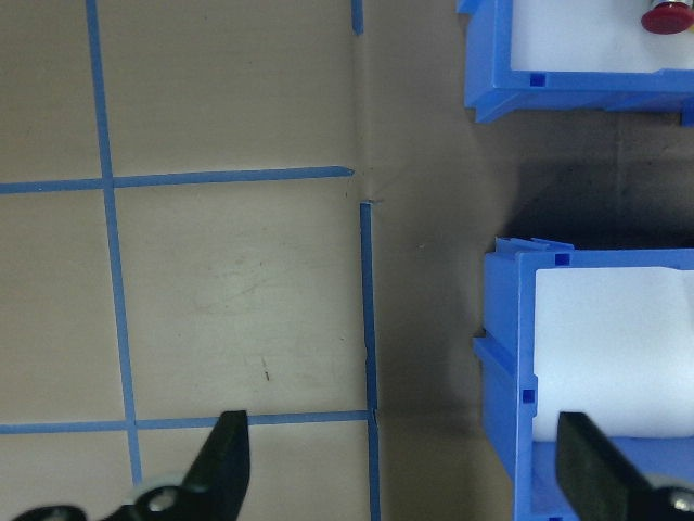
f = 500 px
Given the spot at (241, 30) and the battery box at (510, 381), the farther one from the lens is the spot at (241, 30).
In the real scene, the battery box at (510, 381) and the spot at (634, 194) are separated by 22.6 centimetres, point to point.
The distance from the camera to the spot at (634, 194) is 46.4 centimetres.
